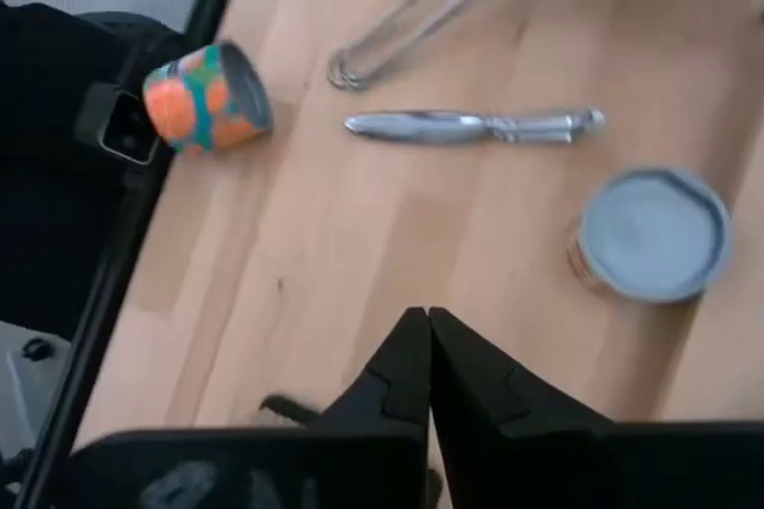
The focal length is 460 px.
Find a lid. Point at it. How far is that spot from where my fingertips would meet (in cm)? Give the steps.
Where the fingertips would meet: pixel (429, 333), depth ≈ 10.9 cm
Lid: pixel (657, 218), depth ≈ 22.3 cm
Ahead = object depth − fingertip depth = 22.3 − 10.9 = 11.4 cm
Right of the fingertips ≈ 12.2 cm
Down from the fingertips ≈ -3.6 cm
Total distance = √(ahead² + right² + down²) = √(11.4² + 12.2² + (-3.6)²) = 17.1 cm
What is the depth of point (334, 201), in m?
0.32
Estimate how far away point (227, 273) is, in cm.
33.2
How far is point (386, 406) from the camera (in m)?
0.06
